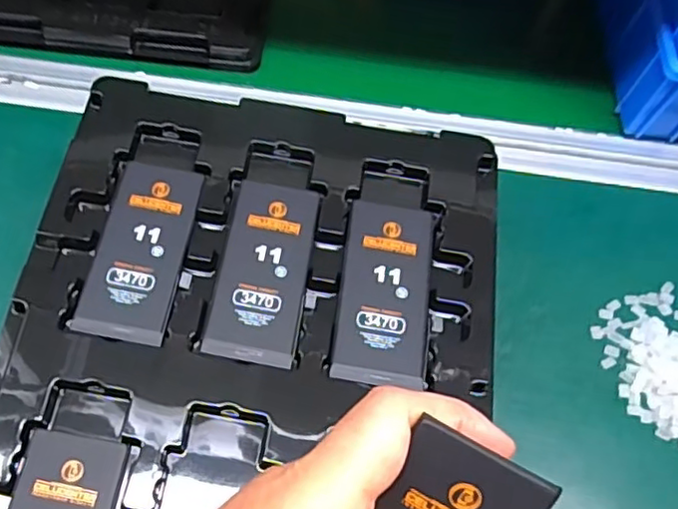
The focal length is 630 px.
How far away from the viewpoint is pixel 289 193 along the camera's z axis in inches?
13.30

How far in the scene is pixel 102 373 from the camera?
27.2 centimetres

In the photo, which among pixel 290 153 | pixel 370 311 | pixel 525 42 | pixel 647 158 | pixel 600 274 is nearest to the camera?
pixel 370 311

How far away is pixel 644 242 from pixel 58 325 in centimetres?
34.4

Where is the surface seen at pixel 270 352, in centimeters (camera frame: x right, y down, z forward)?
(-3.3, 4.6, 29.2)

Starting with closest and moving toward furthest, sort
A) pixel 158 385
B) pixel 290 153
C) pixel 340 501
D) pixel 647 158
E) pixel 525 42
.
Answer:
1. pixel 340 501
2. pixel 158 385
3. pixel 290 153
4. pixel 647 158
5. pixel 525 42

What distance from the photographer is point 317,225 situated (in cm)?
32.7

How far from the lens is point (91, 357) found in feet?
0.903

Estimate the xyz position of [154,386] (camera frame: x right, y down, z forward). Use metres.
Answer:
(-0.083, 0.059, 0.272)

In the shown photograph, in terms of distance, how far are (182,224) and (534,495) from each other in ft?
0.691

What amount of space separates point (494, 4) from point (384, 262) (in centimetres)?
35.0

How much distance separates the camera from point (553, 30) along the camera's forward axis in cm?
57.6

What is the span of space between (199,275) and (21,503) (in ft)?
0.426

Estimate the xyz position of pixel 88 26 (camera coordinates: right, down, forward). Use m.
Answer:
(-0.170, -0.153, 0.427)

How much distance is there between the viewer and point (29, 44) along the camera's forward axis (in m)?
0.422

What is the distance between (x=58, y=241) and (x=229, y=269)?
8.7cm

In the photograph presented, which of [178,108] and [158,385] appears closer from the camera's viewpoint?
[158,385]

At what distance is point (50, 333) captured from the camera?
279mm

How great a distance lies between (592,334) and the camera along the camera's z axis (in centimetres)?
37.7

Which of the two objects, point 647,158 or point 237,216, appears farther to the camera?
point 647,158

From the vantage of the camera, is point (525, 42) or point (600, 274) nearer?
point (600, 274)

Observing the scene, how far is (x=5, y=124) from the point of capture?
395mm

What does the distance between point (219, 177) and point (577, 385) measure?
0.225 m
